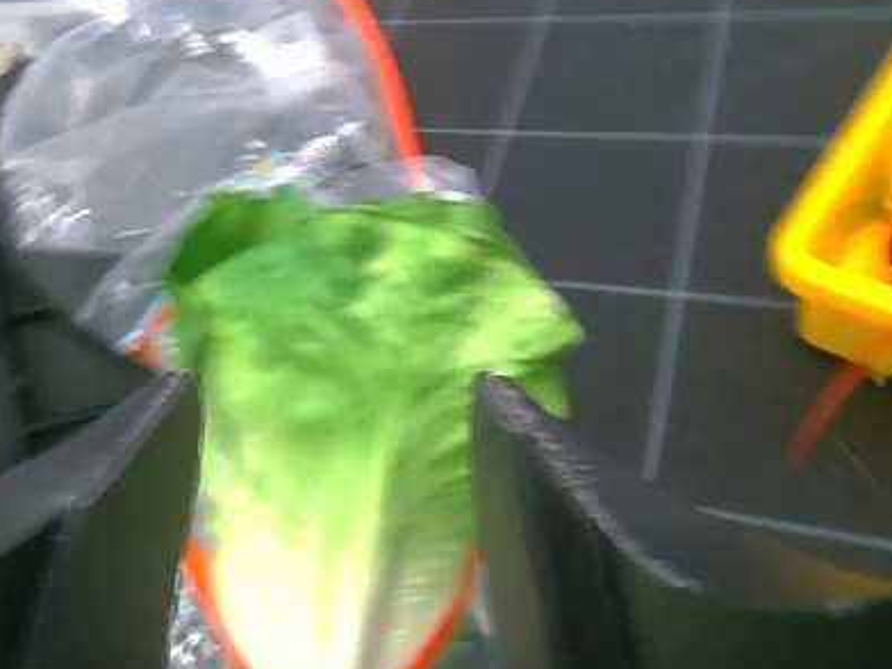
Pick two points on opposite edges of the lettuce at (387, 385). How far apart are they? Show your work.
Actual span ≈ 13.6 cm
Endpoints: (359, 206), (426, 636)
Apparent span = √((426 − 359)² + (636 − 206)²) = 435 px
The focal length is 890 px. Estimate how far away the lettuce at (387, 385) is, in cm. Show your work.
Distance = focal length × actual span / apparent span = 890 × 13.6 / 435 = 27.8 cm
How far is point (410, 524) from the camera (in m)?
0.262
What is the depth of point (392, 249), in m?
0.261
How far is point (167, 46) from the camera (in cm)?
59.8
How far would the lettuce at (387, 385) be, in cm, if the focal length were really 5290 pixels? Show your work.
Distance = focal length × actual span / apparent span = 5290 × 13.6 / 435 = 165.4 cm
